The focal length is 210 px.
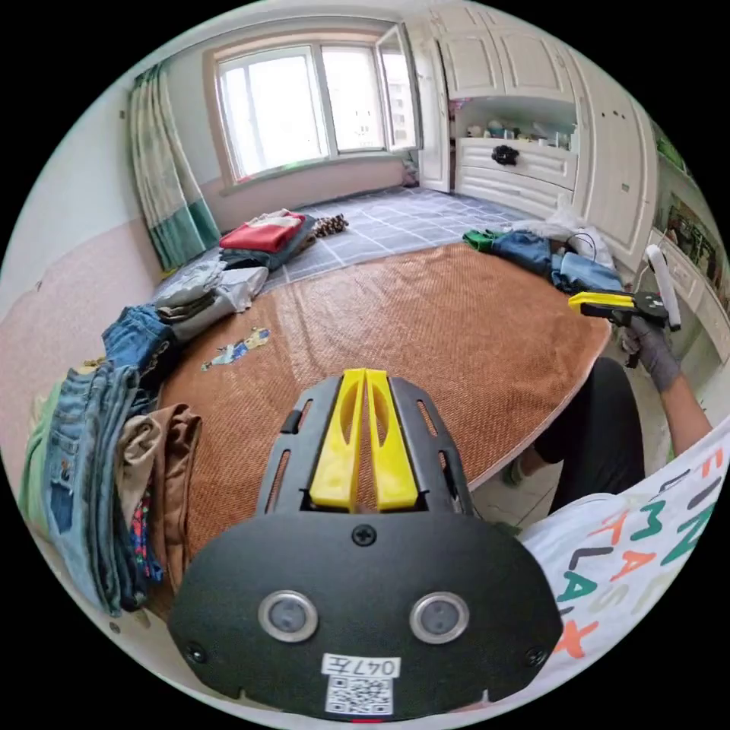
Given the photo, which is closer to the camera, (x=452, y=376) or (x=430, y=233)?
(x=452, y=376)

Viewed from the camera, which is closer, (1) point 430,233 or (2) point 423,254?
(2) point 423,254

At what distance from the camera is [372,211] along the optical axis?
1984 mm

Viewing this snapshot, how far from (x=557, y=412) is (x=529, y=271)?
930 millimetres

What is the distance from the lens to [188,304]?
71.6cm

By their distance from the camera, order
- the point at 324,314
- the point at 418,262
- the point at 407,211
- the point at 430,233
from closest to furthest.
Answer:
the point at 324,314
the point at 418,262
the point at 430,233
the point at 407,211

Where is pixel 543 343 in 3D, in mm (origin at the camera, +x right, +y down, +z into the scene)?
(616, -98, 594)

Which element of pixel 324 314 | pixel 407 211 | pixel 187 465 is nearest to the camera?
pixel 187 465

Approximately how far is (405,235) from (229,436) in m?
1.580

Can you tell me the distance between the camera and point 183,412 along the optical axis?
0.481 metres

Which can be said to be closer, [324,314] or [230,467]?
[230,467]

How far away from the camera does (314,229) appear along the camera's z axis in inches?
54.91

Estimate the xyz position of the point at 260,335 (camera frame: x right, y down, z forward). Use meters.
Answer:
(-0.395, -0.132, 0.735)

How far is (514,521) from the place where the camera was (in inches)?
33.73

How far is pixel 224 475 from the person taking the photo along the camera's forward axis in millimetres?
401

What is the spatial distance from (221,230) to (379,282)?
2946mm

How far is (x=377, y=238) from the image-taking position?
1.342 meters

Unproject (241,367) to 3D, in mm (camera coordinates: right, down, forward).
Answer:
(-412, -12, 636)

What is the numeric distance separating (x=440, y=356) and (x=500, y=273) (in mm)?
751

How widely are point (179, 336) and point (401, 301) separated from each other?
3.133ft

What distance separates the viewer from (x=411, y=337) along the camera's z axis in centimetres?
65.4

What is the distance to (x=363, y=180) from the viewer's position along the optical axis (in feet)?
8.376

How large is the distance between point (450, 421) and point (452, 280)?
0.703 meters
